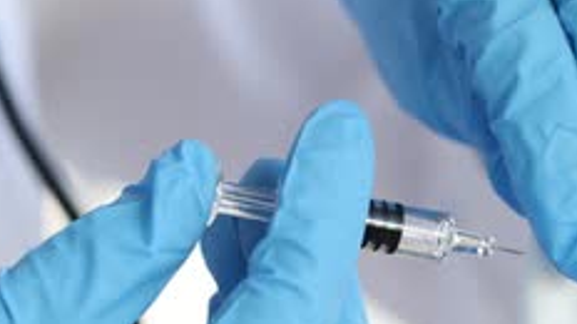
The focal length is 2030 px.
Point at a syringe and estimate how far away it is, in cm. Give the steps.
Location: (379, 225)
Endpoints: (217, 195), (521, 252)
Size in the image = sqrt((521 - 217)**2 + (252 - 195)**2) = 309 px
True size ~ 7.1 cm
Distance from the camera = focal length * true size / size in the image = 2030 * 7.1 / 309 = 46.6 cm
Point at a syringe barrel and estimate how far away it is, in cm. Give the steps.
Location: (409, 230)
Endpoints: (366, 225), (451, 238)
Size in the image = sqrt((451 - 366)**2 + (238 - 225)**2) = 86 px
True size ~ 2.0 cm
Distance from the camera = focal length * true size / size in the image = 2030 * 2.0 / 86 = 47.2 cm
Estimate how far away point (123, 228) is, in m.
0.44
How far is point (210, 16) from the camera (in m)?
0.60
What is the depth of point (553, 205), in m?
0.46
